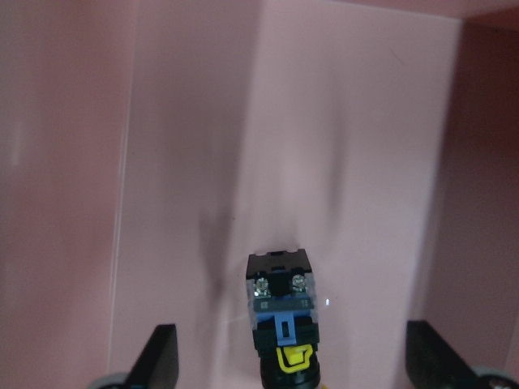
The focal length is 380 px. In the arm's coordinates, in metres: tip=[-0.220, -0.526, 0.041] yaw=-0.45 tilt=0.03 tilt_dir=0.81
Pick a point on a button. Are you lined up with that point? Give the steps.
Button: pixel (280, 312)
Going straight down, the gripper lands at: (288, 329)
Offset right in the image: about -0.004 m
Offset up in the image: about 0.008 m
Image right, in the arm's axes = (cos(yaw), sin(yaw)) = (cos(-0.45), sin(-0.45)) = (0.900, -0.435)
Image up, in the arm's axes = (-sin(yaw), cos(yaw)) = (0.435, 0.900)
Move = offset right * image right + offset up * image up = -0.004 * (0.900, -0.435) + 0.008 * (0.435, 0.900) = (0.000, 0.009) m
Target = tip + move = (-0.220, -0.526) + (0.000, 0.009) = (-0.220, -0.517) m
Distance to move = sqrt(0.000^2 + 0.009^2) = 0.009 m
Lined up (within 0.02 m)? 0.009 < 0.02, so yes
